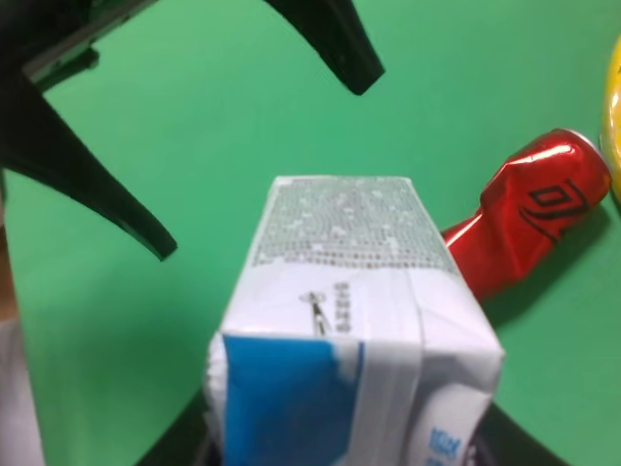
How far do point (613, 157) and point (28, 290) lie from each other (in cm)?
41.3

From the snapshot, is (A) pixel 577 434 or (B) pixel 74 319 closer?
(A) pixel 577 434

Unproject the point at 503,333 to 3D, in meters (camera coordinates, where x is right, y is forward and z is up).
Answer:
(0.124, 0.400, -0.065)

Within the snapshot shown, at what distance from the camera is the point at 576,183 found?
0.353 m

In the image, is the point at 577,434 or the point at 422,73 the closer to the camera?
the point at 577,434

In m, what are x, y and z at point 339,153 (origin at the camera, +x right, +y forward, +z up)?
(0.021, 0.451, 0.058)

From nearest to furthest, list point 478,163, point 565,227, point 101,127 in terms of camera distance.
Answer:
point 565,227
point 478,163
point 101,127

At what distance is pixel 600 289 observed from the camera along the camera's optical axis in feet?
1.311

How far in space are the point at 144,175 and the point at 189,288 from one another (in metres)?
0.098

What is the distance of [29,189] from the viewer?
49.7cm

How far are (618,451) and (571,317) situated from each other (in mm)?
82

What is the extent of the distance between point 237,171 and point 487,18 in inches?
8.54

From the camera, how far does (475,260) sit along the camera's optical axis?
36.0 centimetres

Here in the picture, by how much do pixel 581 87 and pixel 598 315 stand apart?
0.518ft

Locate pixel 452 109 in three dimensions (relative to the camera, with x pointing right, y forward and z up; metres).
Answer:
(0.101, 0.444, 0.088)

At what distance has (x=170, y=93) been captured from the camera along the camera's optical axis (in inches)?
19.61

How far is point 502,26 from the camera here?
1.499 ft

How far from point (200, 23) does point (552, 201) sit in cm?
31.8

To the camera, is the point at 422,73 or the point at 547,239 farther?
the point at 422,73

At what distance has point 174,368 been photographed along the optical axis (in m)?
0.432

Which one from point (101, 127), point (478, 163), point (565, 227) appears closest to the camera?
point (565, 227)

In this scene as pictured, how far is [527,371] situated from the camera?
0.396 metres

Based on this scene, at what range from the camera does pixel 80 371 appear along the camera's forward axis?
0.441 metres
